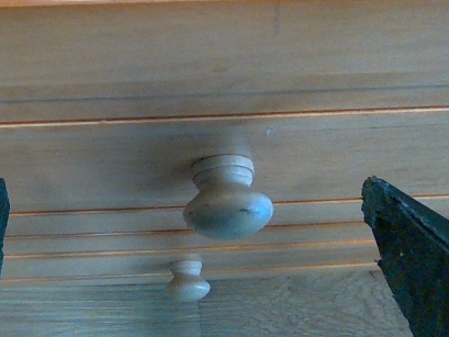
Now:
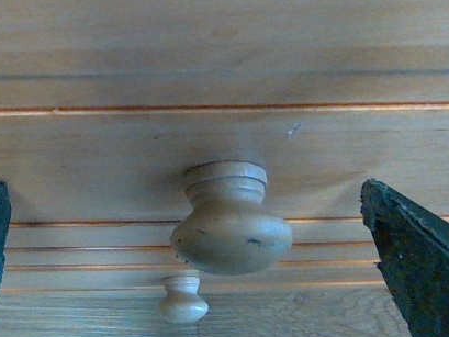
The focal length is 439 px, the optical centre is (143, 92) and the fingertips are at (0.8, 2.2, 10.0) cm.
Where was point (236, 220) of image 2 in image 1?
[231, 195]
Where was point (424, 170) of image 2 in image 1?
[370, 158]
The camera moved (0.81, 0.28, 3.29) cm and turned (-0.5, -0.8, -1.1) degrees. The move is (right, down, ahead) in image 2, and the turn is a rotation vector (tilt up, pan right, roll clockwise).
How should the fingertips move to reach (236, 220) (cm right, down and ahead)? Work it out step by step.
In image 1: (231, 195)
Lens distortion: small
Without the rotation = (231, 195) rotated by (0.5, 0.8, 1.1) degrees = (235, 193)
Parallax in y = 193 - 220 = -27 px
Pixels from centre = 193 - 92 = 101 px
Depth = (focal length * move down - pixels from centre * move ahead) / parallax = (439 * 0.28 - 101 * 3.29) / (-27) = (122.92 - 332.29) / (-27) = -209.37 / (-27) = 7.8 cm
Right of the camera = (x - centre x) * depth / focal length = (236 - 143) * 7.8 / 439 = 1.7 cm
Down from the camera = (y - centre y) * depth / focal length = (220 - 92) * 7.8 / 439 = 2.3 cm
Offset = (right, down, depth) - fingertips = (1.7, 2.3, 7.8) - (0.8, 2.2, 10.0) = (0.9, 0.1, -2.2) cm
Would the fingertips close on that exact spot? maybe
